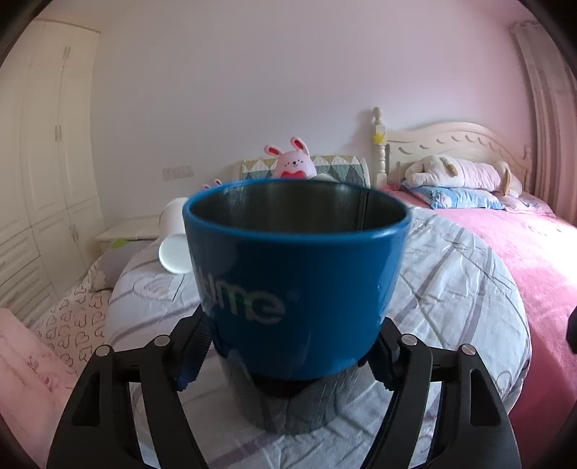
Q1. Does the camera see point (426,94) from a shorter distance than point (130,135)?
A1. Yep.

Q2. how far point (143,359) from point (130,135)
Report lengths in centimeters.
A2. 187.6 centimeters.

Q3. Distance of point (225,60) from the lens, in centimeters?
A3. 106.8 centimeters.

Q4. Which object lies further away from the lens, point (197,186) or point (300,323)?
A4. Point (197,186).

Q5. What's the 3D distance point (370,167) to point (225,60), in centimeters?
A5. 118.2 centimeters.

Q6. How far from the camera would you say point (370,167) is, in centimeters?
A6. 127.2 centimeters.

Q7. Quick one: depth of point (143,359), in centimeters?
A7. 5.7 centimeters.

